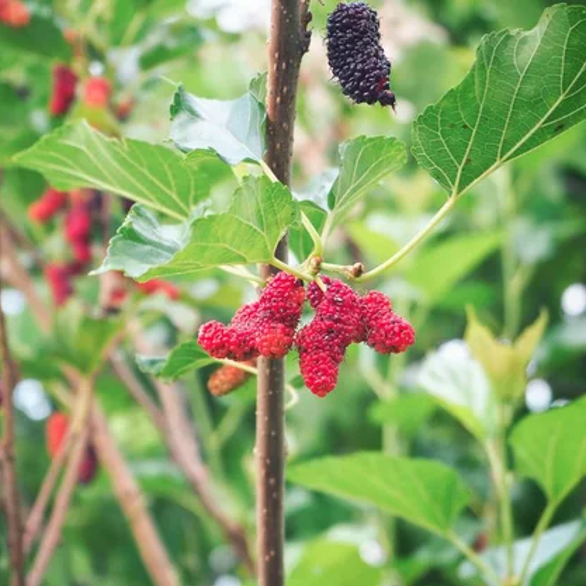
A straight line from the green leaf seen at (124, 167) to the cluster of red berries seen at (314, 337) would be 0.086 m long.
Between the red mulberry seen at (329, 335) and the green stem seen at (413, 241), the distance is 0.034 m.
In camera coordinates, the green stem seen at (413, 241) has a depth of 0.318 m.
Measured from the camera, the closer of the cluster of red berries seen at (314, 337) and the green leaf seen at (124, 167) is the cluster of red berries.
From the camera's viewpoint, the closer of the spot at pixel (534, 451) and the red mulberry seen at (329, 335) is the red mulberry seen at (329, 335).
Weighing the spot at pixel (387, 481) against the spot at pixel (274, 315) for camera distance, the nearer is the spot at pixel (274, 315).
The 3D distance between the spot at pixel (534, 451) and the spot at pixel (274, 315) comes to 0.159 m.
